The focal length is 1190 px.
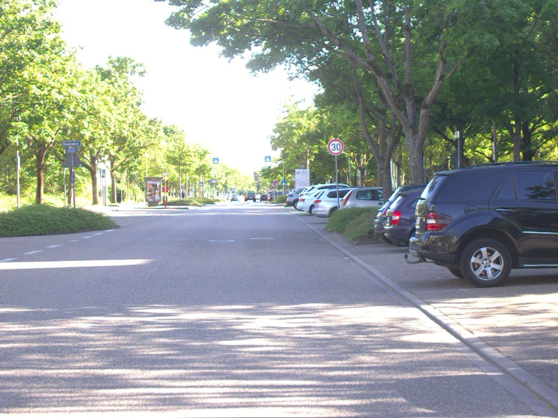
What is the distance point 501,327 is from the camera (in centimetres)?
1247

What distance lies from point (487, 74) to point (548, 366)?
33351mm

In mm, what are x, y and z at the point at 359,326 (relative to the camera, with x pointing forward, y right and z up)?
(12931, 874, -1264)

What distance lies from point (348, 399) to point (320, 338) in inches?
132

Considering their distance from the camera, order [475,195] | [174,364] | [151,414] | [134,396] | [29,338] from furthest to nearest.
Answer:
[475,195]
[29,338]
[174,364]
[134,396]
[151,414]

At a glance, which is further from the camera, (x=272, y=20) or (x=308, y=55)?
(x=308, y=55)

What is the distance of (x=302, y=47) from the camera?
111 ft

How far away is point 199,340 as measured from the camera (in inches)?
461

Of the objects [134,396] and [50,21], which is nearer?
[134,396]

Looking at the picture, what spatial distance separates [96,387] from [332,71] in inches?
1178

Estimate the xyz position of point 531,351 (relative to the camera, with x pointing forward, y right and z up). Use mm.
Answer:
(10754, 2269, -1270)

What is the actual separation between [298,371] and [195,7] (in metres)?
22.3

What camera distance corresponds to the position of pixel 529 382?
9.26m

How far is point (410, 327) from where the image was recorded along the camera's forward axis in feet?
42.4

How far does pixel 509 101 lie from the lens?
4072cm

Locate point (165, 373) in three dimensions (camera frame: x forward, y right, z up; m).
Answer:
(9.70, -0.92, -1.33)

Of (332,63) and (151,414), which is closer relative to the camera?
(151,414)

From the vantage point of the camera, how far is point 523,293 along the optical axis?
630 inches

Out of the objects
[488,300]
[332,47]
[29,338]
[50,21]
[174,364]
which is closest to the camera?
[174,364]

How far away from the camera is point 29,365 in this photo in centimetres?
1024

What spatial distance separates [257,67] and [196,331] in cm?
2923

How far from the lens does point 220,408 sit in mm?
8188

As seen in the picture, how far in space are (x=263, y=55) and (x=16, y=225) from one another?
10500 mm
